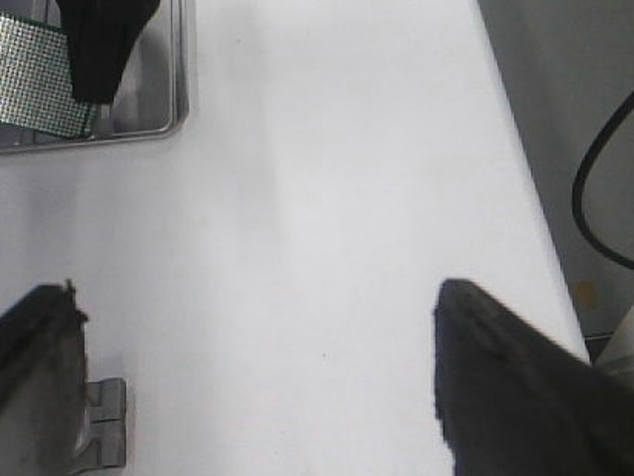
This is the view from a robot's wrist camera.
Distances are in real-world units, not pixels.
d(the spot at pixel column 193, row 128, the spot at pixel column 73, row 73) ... 7 cm
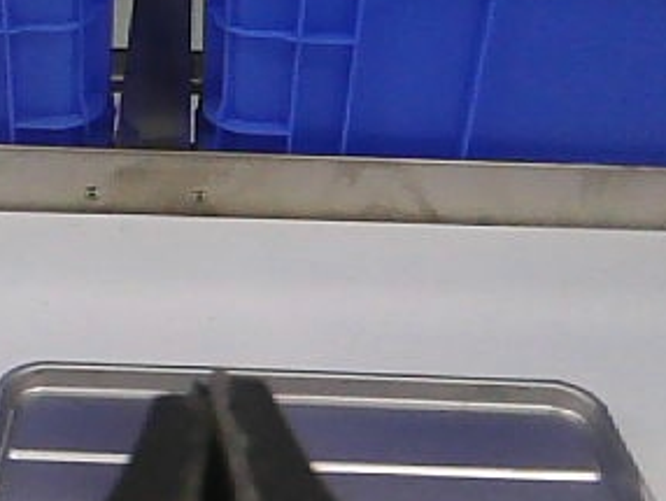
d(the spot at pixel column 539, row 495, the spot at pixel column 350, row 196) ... 21 cm
